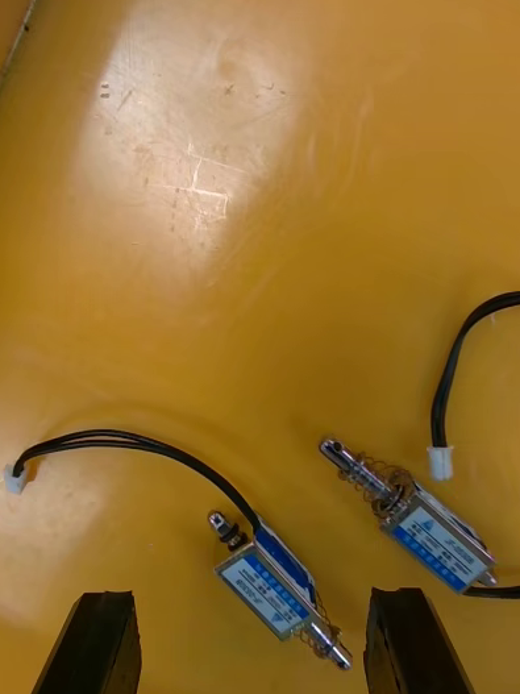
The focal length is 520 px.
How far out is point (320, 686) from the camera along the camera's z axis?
15.5 cm

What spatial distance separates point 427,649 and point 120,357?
0.093m

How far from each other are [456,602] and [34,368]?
136 millimetres

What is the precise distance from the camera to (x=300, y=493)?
14.1 cm

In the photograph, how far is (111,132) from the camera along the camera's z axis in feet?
0.400

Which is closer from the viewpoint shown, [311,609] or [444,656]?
[444,656]

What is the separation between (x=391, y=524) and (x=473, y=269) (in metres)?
0.068

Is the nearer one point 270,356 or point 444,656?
point 444,656

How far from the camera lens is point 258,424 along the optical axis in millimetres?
137

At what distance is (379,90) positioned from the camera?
12.0 centimetres

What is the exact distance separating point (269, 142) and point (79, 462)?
0.314 feet

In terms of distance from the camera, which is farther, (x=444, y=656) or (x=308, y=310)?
(x=308, y=310)

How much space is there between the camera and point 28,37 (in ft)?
0.387

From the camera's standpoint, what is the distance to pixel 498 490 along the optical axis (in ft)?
0.462

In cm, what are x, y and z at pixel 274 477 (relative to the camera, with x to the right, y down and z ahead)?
(0.4, 3.5, 14.0)

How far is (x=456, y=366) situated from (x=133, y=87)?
0.103 m

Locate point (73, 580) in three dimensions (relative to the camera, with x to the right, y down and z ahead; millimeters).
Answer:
(-54, 68, 147)

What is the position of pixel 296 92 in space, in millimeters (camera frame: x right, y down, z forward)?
(8, -58, 120)

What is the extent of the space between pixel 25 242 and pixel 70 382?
0.036 meters

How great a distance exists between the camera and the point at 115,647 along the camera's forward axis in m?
0.087

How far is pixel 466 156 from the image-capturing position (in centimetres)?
12.3
